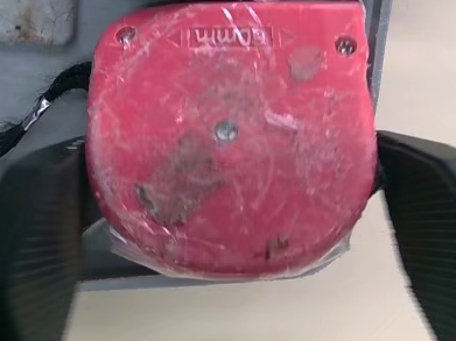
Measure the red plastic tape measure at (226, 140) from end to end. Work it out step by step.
Actual span ≈ 5.6 cm
Edge pixels: (88, 140), (374, 140)
Span in the image = 374 − 88 = 286 px
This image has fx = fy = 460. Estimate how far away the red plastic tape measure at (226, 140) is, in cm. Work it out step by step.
Depth = focal length × actual span / span in the image = 460 × 5.6 / 286 = 9.0 cm
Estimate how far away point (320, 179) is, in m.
0.087
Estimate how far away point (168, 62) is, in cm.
8.9
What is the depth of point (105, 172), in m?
0.086
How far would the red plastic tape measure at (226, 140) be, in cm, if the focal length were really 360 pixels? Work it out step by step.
Depth = focal length × actual span / span in the image = 360 × 5.6 / 286 = 7.0 cm
